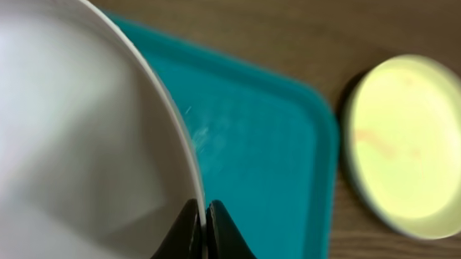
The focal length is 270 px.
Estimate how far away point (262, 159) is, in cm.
24.5
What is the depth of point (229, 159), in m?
0.236
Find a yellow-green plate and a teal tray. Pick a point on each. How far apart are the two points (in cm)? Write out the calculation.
Yellow-green plate: pixel (407, 146), depth: about 28.9 cm
Teal tray: pixel (263, 133), depth: about 25.1 cm
Offset across the image: about 16.4 cm
Depth offset = 28.9 - 25.1 = 3.8 cm
Total distance = sqrt(offset across the image^2 + depth offset^2) = sqrt(16.4^2 + 3.8^2) = 16.8 cm
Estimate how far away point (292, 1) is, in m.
0.297
